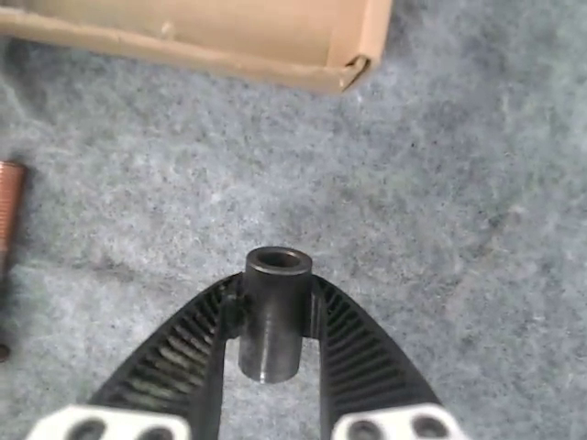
How far should the jaws open to grab the sleeve? I need it in cm. Return JSON.
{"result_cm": 1.9}

what is distance of the sleeve to the camera
I need it in cm. Return JSON.
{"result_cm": 11.4}

What does the sleeve measure lengthwise? I need it in cm. Return JSON.
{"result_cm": 3.9}

